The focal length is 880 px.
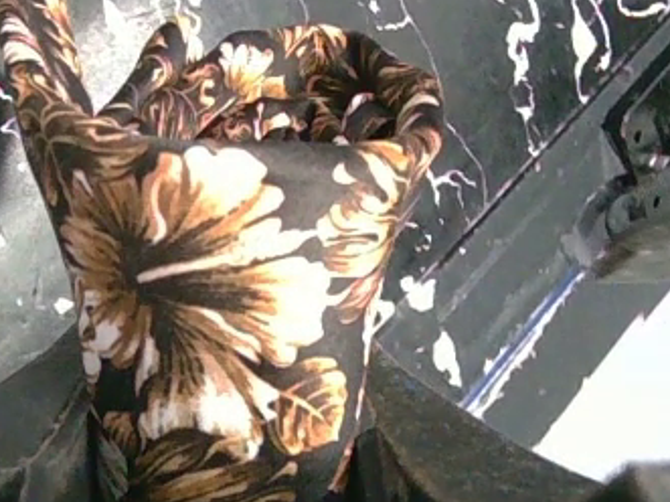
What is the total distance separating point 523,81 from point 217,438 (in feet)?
1.006

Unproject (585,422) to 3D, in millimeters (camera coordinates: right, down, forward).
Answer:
(122, 83, 450)

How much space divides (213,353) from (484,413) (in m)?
0.329

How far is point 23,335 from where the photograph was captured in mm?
242

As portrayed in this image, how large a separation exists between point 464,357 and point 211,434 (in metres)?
0.305

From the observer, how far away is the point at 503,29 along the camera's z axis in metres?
0.350

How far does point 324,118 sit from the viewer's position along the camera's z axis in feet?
0.438

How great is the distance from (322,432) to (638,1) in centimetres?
37.2

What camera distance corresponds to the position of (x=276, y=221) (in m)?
0.078

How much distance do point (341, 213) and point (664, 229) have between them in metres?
0.058

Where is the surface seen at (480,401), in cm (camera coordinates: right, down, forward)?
(6.2, 6.5, 39.4)

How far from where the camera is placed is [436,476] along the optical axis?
7.4 cm

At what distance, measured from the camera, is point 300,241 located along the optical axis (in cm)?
7.9

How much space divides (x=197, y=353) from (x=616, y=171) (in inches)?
14.88

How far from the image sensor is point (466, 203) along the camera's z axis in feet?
1.172

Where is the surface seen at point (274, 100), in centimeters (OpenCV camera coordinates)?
(-0.9, -2.3, 13.2)

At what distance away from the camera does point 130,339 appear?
81mm

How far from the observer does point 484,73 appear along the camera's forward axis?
1.143ft
